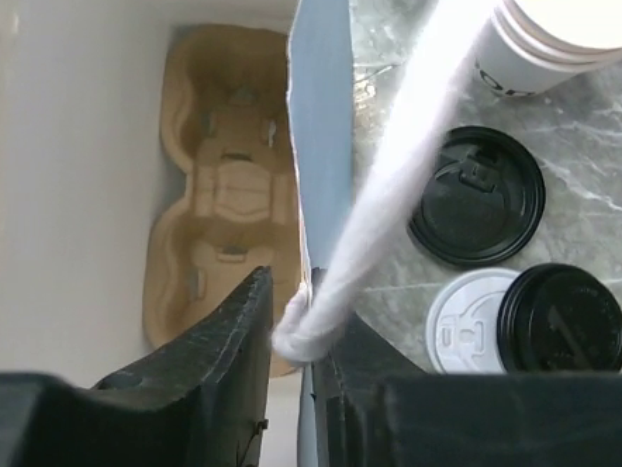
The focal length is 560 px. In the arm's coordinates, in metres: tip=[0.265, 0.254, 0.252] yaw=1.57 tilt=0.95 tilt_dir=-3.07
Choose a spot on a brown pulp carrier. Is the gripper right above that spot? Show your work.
Brown pulp carrier: pixel (218, 179)
Where the gripper would land: (339, 261)
Gap right in the picture ≈ -0.071 m
Gap up in the picture ≈ 0.051 m
Picture right, in the arm's axes = (cos(yaw), sin(yaw)) = (cos(1.57), sin(1.57)) = (0.001, 1.000)
Picture up, in the arm's axes = (-sin(yaw), cos(yaw)) = (-1.000, 0.001)
Move = gap right * picture right + gap up * picture up = -0.071 * (0.001, 1.000) + 0.051 * (-1.000, 0.001) = (-0.051, -0.071) m
Target = tip + move = (0.265, 0.254) + (-0.051, -0.071) = (0.214, 0.183) m
Length of the move = sqrt((-0.051)^2 + (-0.071)^2) = 0.087 m
Lined up (within 0.02 m)? 0.087 >= 0.02, so no
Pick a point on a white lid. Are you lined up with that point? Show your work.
White lid: pixel (469, 321)
Where the gripper would land: (339, 261)
Gap right in the picture ≈ 0.084 m
Gap up in the picture ≈ -0.038 m
Picture right, in the arm's axes = (cos(yaw), sin(yaw)) = (cos(1.57), sin(1.57)) = (0.001, 1.000)
Picture up, in the arm's axes = (-sin(yaw), cos(yaw)) = (-1.000, 0.001)
Move = gap right * picture right + gap up * picture up = 0.084 * (0.001, 1.000) + (-0.038) * (-1.000, 0.001) = (0.038, 0.084) m
Target = tip + move = (0.265, 0.254) + (0.038, 0.084) = (0.303, 0.338) m
Length of the move = sqrt(0.038^2 + 0.084^2) = 0.092 m
Lined up (within 0.02 m)? 0.092 >= 0.02, so no
